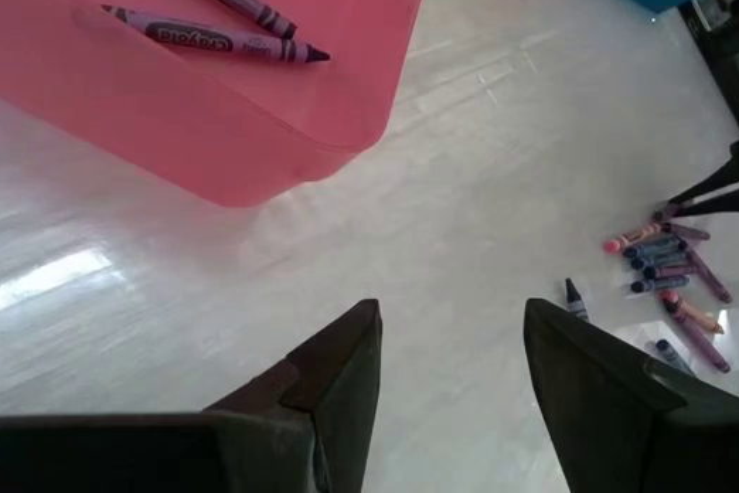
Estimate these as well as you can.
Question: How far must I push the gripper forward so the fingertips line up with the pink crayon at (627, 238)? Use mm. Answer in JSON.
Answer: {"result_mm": 222}

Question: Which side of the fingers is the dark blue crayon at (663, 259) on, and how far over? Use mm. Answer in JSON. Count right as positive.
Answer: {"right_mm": 184}

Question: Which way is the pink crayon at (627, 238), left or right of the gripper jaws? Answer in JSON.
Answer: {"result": "right"}

